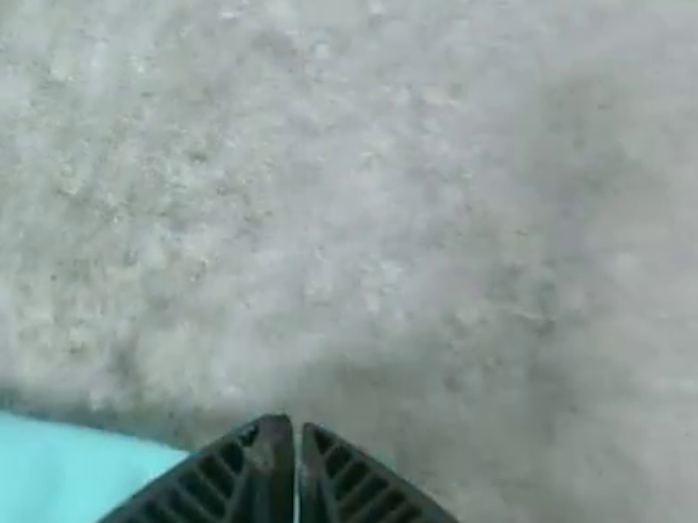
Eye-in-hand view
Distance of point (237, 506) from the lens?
10.9 cm
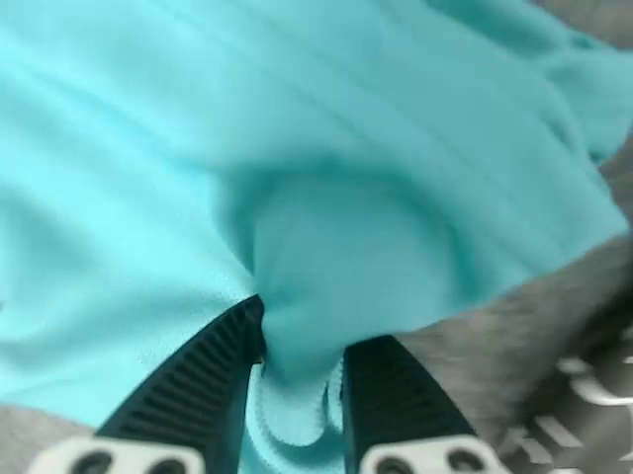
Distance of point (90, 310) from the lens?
15.3 cm
